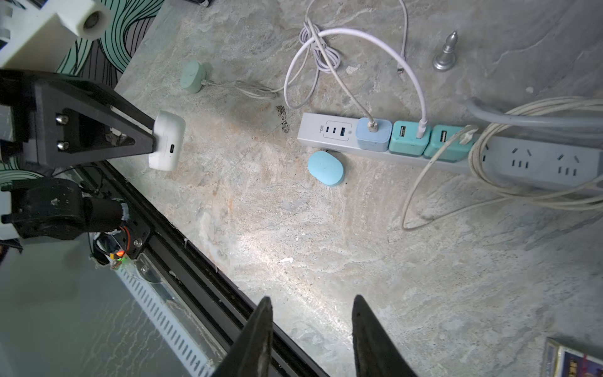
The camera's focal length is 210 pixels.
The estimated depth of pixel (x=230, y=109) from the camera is 16.5 inches.
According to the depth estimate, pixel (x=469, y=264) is 10.8 inches from the camera.
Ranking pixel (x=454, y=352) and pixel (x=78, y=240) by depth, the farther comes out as pixel (x=78, y=240).
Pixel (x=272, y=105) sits 15.5 inches from the camera.
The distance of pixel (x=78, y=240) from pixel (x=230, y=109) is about 18.5 inches.
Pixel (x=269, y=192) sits 14.4 inches from the camera.
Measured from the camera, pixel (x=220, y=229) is 15.0 inches away.
